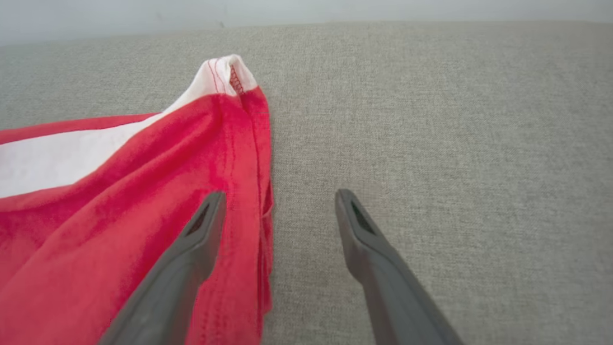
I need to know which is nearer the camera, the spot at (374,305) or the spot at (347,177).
The spot at (374,305).

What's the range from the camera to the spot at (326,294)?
4.6 inches.

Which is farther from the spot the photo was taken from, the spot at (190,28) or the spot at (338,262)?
The spot at (190,28).

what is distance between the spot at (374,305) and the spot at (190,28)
18.7 inches.

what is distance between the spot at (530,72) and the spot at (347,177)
5.5 inches.

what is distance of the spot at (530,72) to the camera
7.0 inches.

